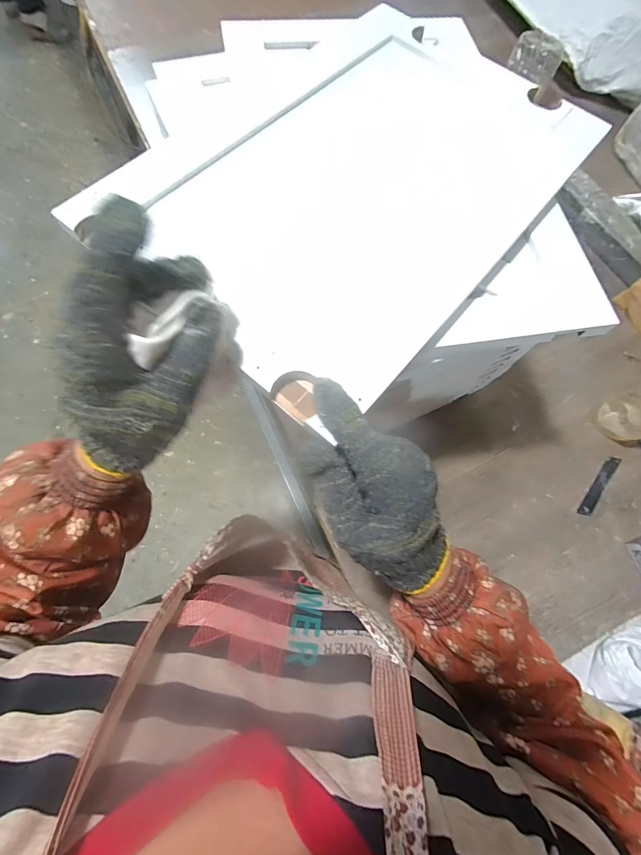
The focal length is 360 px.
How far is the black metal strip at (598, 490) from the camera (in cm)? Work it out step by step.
Edge pixels: (615, 457), (582, 516)
True size ≈ 8.6 cm
Size in pixels = √((615 - 582)² + (516 - 457)²) = 68 px
Depth = focal length · true size / size in pixels = 360 · 8.6 / 68 = 45.5 cm
